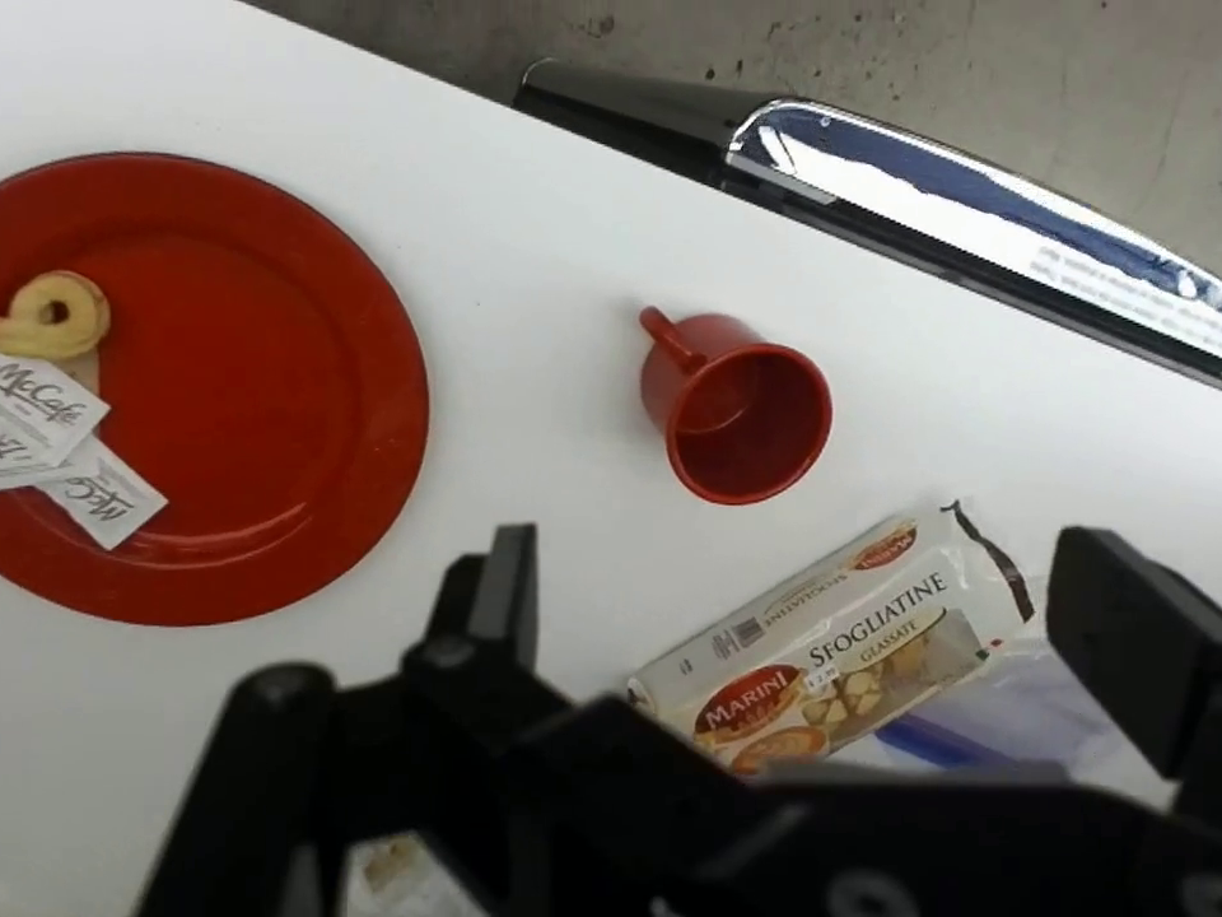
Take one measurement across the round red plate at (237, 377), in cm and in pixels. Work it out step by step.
Physical span: about 25.6 cm
Edge pixels: (142, 623), (165, 156)
Apparent span = sqrt((165 - 142)^2 + (623 - 156)^2) = 468 px
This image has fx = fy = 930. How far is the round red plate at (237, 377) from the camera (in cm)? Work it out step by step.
Depth = focal length * physical span / apparent span = 930 * 25.6 / 468 = 50.9 cm
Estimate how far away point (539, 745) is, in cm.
9.2
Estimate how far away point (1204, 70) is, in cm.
149.5
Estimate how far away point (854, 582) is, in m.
0.62
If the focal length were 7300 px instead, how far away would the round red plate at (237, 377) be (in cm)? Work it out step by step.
Depth = focal length * physical span / apparent span = 7300 * 25.6 / 468 = 399.3 cm
